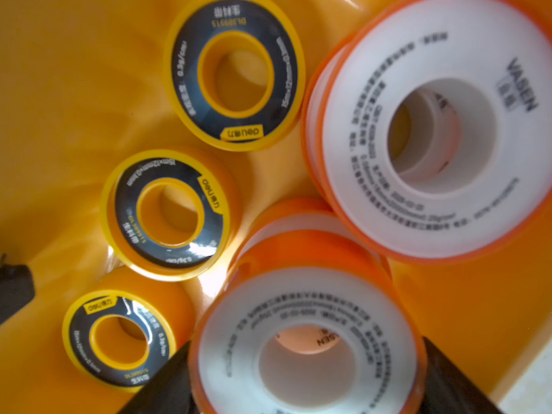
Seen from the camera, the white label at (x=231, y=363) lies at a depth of 0.094m.
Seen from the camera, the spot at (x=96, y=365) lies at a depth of 0.144m.
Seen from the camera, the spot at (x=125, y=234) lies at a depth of 0.131m.
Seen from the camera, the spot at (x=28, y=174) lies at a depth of 0.100m.
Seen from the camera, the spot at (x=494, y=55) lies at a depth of 0.060m.
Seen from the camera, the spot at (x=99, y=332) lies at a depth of 0.143m.
